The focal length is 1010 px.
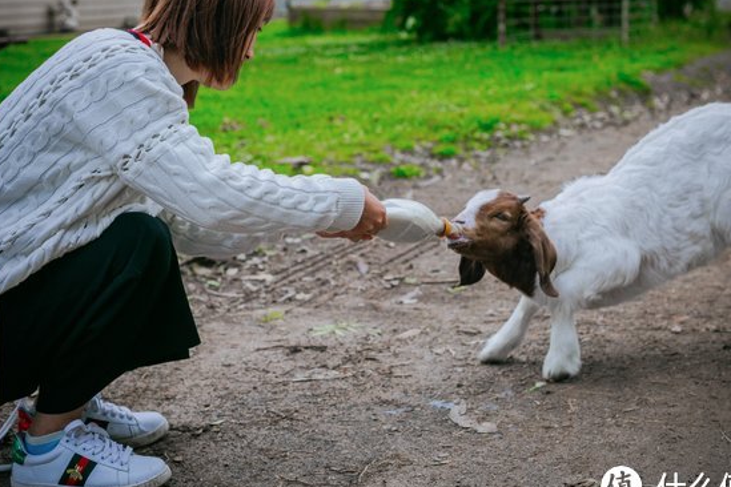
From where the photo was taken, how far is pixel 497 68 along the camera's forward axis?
13290 millimetres

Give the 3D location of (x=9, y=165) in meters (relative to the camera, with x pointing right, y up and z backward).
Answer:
(-1.04, 0.23, -2.97)

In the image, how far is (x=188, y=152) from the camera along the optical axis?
2.91m

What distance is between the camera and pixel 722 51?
49.0 feet

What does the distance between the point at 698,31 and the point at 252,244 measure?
1511 centimetres

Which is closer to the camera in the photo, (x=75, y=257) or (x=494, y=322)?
(x=75, y=257)

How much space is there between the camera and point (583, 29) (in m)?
16.6

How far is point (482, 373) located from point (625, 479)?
3.68 feet

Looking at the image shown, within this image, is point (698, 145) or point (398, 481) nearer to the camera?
point (398, 481)

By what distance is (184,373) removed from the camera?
14.4ft

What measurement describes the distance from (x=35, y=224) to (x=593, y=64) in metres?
11.2

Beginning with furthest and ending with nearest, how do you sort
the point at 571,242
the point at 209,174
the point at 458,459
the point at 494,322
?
the point at 494,322
the point at 571,242
the point at 458,459
the point at 209,174

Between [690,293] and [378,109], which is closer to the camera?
[690,293]

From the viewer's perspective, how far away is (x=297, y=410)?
157 inches

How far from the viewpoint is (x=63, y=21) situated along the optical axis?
19.7 m

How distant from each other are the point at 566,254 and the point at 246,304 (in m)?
1.87

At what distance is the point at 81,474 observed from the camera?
325 cm

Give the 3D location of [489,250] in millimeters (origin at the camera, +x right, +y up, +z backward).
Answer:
(491, -29, -3994)

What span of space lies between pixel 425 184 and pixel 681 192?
3.33m

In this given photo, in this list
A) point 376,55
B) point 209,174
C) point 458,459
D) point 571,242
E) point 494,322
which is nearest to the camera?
point 209,174

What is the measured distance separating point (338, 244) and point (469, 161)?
239 cm

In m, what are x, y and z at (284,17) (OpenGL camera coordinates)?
(-2.25, 6.25, -27.83)

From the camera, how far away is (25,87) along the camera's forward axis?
3.09m
